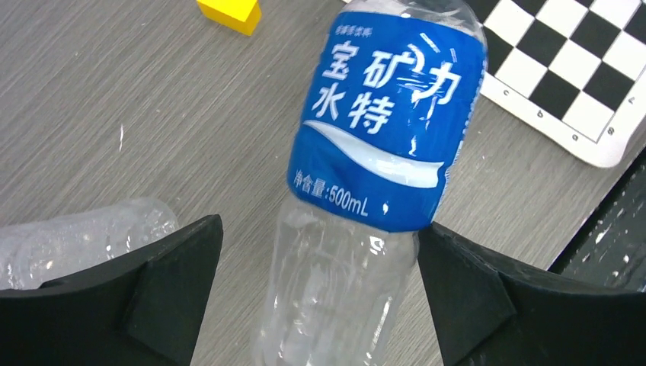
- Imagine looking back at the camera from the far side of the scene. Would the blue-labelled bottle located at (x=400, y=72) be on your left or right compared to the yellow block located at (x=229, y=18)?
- left
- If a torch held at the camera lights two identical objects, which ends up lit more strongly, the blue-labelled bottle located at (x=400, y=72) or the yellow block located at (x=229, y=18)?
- the blue-labelled bottle
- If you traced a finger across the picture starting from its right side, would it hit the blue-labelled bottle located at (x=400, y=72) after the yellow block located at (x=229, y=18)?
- no
